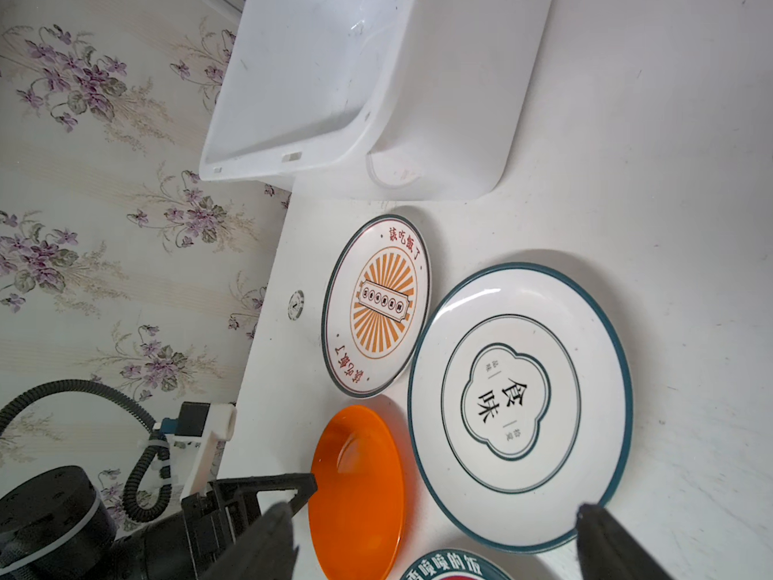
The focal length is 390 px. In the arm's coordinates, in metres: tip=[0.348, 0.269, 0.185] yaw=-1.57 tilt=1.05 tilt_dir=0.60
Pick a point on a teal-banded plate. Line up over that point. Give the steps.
Teal-banded plate: at (521, 380)
Going straight down, the gripper lands at: (650, 476)
Error right in the image: about -0.072 m
Error up in the image: about 0.056 m
Image right, in the arm's axes = (cos(yaw), sin(yaw)) = (cos(-1.57), sin(-1.57)) = (0.001, -1.000)
Image up, in the arm's axes = (-sin(yaw), cos(yaw)) = (1.000, 0.001)
Move = error right * image right + error up * image up = -0.072 * (0.001, -1.000) + 0.056 * (1.000, 0.001) = (0.056, 0.072) m
Goal = tip + move = (0.348, 0.269) + (0.056, 0.072) = (0.404, 0.341) m
Length of the move = sqrt(0.056^2 + 0.072^2) = 0.091 m
Lined up to begin with (within 0.02 m)? 0.091 >= 0.02, so no
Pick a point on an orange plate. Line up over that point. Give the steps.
Orange plate: at (356, 505)
Going straight down, the gripper lands at: (650, 476)
Error right in the image: about -0.267 m
Error up in the image: about -0.036 m
Image right, in the arm's axes = (cos(yaw), sin(yaw)) = (cos(-1.57), sin(-1.57)) = (0.001, -1.000)
Image up, in the arm's axes = (-sin(yaw), cos(yaw)) = (1.000, 0.001)
Move = error right * image right + error up * image up = -0.267 * (0.001, -1.000) + (-0.036) * (1.000, 0.001) = (-0.036, 0.267) m
Goal = tip + move = (0.348, 0.269) + (-0.036, 0.267) = (0.312, 0.536) m
Length of the move = sqrt((-0.036)^2 + 0.267^2) = 0.269 m
Lined up to begin with (within 0.02 m)? 0.269 >= 0.02, so no
